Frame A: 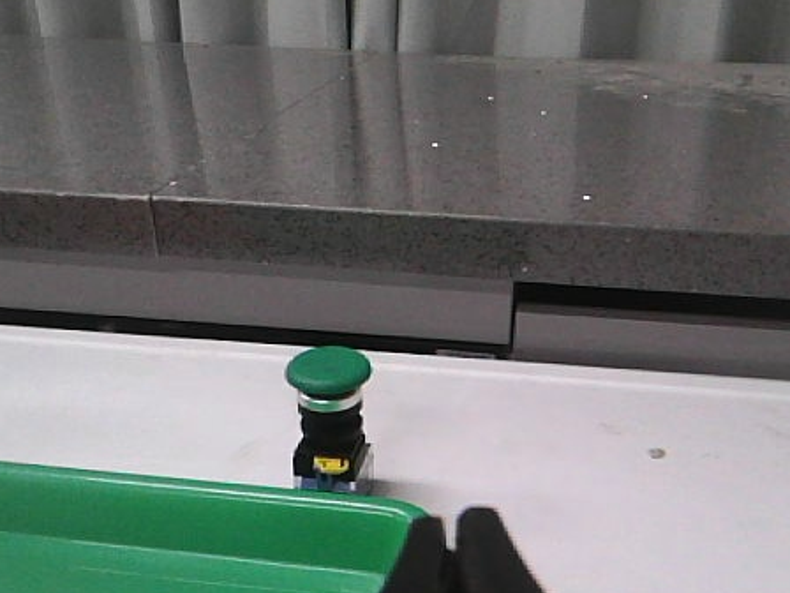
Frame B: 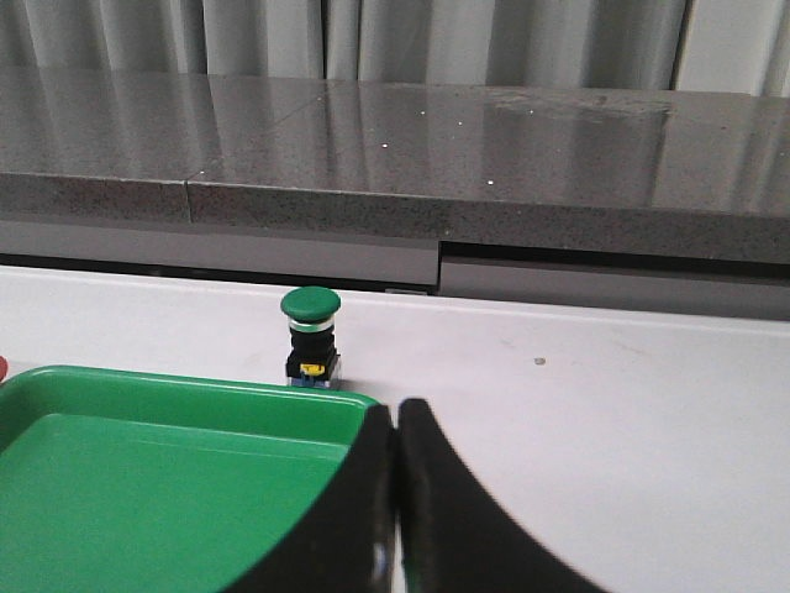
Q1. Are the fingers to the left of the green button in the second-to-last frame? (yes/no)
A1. no

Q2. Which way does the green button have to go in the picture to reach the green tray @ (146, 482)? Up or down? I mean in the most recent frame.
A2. down

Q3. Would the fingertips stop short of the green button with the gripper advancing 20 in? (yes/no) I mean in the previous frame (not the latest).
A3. no

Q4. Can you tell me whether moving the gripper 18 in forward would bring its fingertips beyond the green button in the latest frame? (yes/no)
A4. yes

